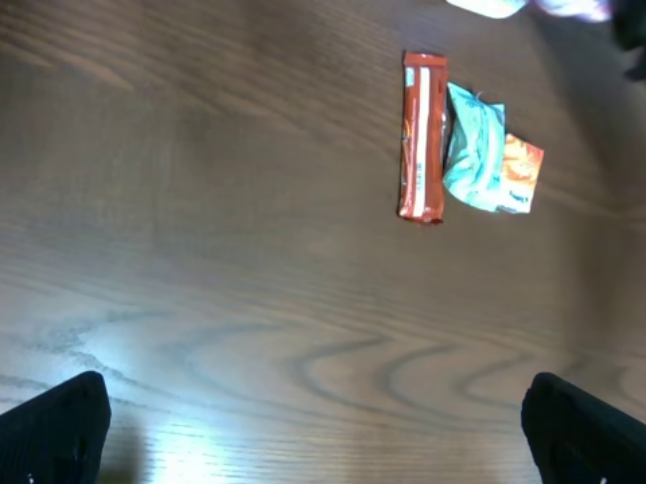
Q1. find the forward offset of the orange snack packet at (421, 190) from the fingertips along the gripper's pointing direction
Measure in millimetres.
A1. It's 354 millimetres.

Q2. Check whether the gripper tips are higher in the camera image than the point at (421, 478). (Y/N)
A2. Y.

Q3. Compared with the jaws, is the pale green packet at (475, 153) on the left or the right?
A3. Looks like right.

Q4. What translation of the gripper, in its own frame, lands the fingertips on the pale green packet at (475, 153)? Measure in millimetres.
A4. In the end effector's own frame, reaching the pale green packet at (475, 153) takes a move of 167 millimetres to the right, 42 millimetres down and 372 millimetres forward.

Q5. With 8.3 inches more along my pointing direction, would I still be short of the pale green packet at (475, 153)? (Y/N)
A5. Y.

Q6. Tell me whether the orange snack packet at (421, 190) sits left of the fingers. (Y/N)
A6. N.

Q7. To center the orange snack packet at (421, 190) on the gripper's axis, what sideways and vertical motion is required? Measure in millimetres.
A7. It's 111 millimetres to the right and 76 millimetres down in the gripper's frame.

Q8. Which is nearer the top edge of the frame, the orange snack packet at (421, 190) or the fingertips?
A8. The orange snack packet at (421, 190) is closer to the top edge than the fingertips.

